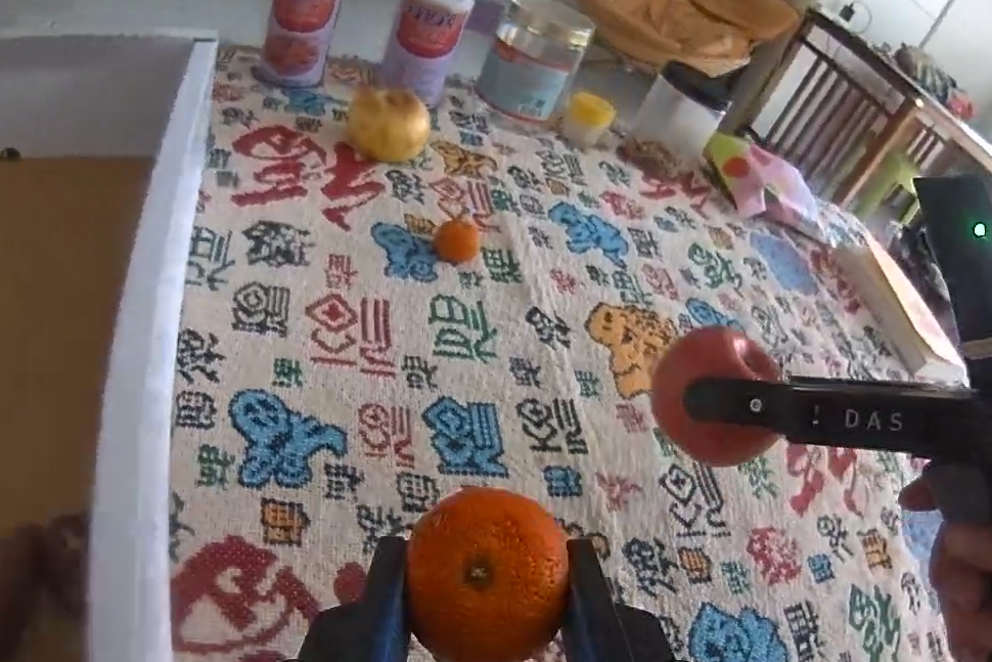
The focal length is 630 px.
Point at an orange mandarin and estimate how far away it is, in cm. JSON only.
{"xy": [487, 588], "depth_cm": 10.2}
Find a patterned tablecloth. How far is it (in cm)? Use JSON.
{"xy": [469, 353], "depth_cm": 37.9}
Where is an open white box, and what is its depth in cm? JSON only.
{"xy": [152, 353], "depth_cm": 19.7}
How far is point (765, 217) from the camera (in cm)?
66.8
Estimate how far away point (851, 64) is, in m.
1.89
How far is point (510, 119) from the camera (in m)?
0.57
